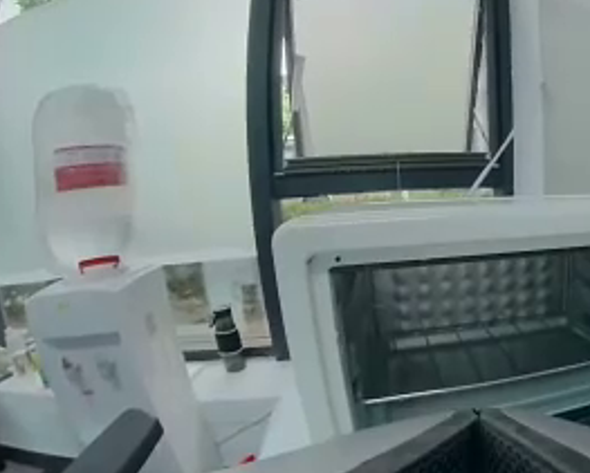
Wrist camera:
Out of the oven near 532,310 and the surface at 404,41, which one is the farther away? -> surface at 404,41
What's the range from the camera to the surface at 550,23 (feet)? Just the number. -> 2.3
How far back from the lens is the surface at 243,211 (feet)? Just the number. -> 4.5
Are the camera and the surface at 220,359 separated by more than 8 ft? -> No.
Work out how far the surface at 328,21 is from the camera's viewpoint. Measure in feet. Just the number. -> 4.2
Report the depth value at the surface at 297,184. Measure in feet. Just the number. -> 4.2
How far is the surface at 277,395 from where the picture was taken (feet)? Just the number. -> 3.7
